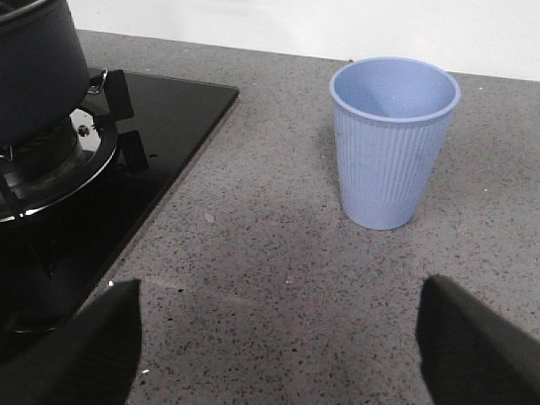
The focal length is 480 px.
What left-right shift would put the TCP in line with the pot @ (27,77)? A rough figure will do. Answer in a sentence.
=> Compared with the fingertips, the pot sits off to the side by 17 centimetres left.
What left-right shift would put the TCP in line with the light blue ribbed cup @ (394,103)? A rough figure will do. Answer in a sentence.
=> Compared with the fingertips, the light blue ribbed cup sits off to the side by 8 centimetres right.
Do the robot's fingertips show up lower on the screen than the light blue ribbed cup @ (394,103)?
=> Yes.
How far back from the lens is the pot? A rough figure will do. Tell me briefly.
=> The pot is at a depth of 33 centimetres.
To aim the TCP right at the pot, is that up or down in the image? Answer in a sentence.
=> From the wrist cam's viewpoint, getting the tool on the pot means going up.
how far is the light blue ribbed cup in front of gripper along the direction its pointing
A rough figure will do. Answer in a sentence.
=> The fingertips would draw level with the light blue ribbed cup after a forward move of 25 centimetres.
